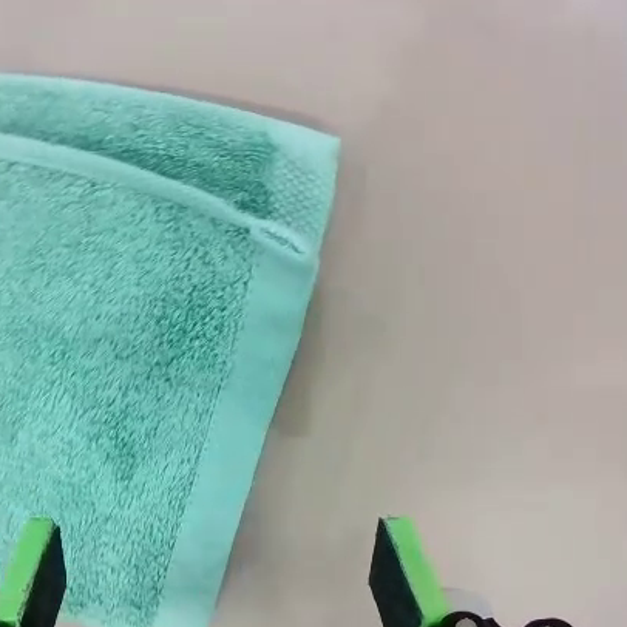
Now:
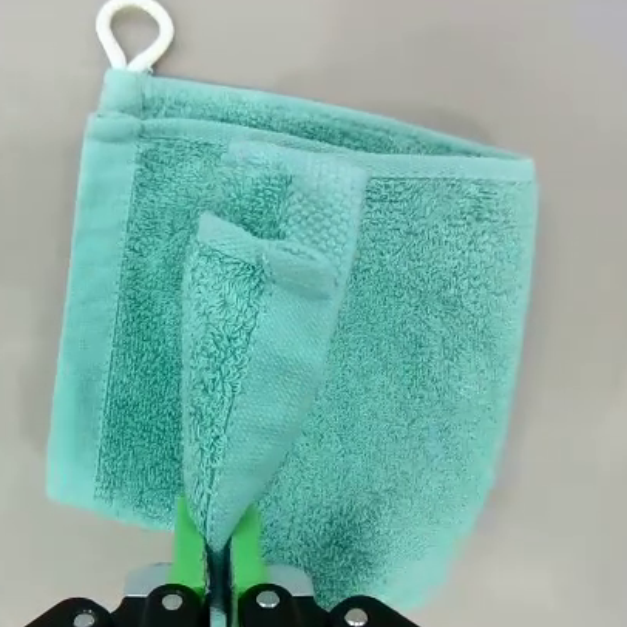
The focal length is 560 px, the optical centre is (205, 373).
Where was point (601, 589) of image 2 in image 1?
out of view
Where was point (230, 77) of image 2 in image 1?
out of view
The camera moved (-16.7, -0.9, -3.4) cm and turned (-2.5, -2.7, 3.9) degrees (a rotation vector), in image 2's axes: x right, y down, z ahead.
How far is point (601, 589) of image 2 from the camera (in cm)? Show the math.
Same point in image 1: out of view, so can't triangulate
Estimated depth ≈ 25.5 cm
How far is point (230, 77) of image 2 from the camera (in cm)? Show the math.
Same point in image 1: out of view, so can't triangulate
Estimated depth ≈ 18.2 cm
